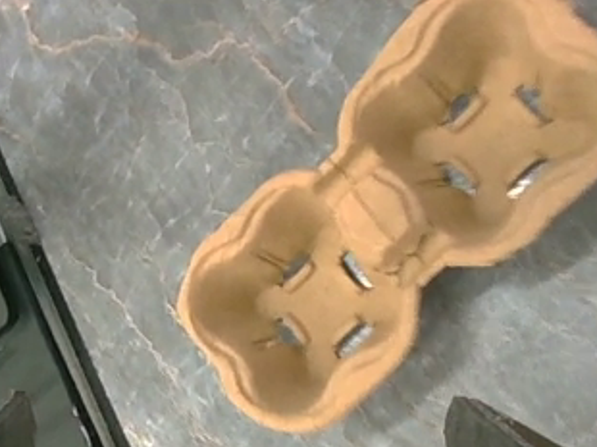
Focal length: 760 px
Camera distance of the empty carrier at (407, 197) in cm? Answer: Approx. 32.4 centimetres.
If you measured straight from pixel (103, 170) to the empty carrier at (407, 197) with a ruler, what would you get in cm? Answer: Approx. 20.7 centimetres.
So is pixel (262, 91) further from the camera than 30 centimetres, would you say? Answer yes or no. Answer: Yes.
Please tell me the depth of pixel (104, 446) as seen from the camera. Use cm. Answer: Approx. 43.1 centimetres.
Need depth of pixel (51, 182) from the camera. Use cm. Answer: Approx. 46.8 centimetres.
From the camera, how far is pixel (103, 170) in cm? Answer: Approx. 45.1 centimetres.
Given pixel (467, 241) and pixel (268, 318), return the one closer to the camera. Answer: Pixel (467, 241).
